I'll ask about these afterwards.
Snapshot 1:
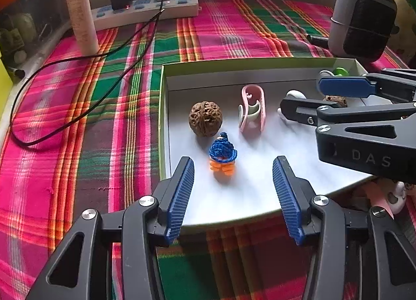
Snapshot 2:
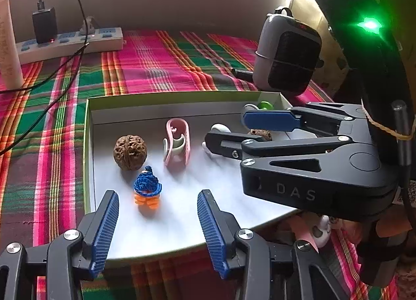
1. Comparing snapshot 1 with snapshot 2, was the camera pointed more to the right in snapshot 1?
No.
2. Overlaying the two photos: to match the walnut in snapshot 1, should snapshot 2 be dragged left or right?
Right.
